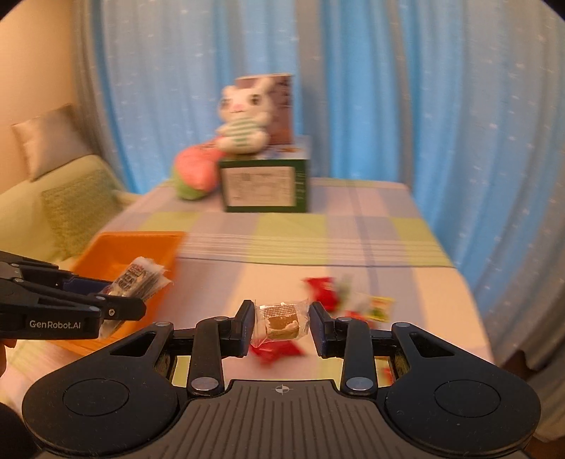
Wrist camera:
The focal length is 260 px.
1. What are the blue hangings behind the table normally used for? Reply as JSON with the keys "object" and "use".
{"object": "curtains", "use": "covering windows to block light and give privacy"}
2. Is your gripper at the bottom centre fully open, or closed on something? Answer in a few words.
closed on something
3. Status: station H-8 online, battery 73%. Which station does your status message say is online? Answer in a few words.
H-8
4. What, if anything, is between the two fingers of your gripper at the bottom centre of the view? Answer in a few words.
a small clear and golden packet
5. Does the camera see the white plush bunny at pixel (244,120) from a shorter distance than the point at (194,74)? Answer yes or no.
yes
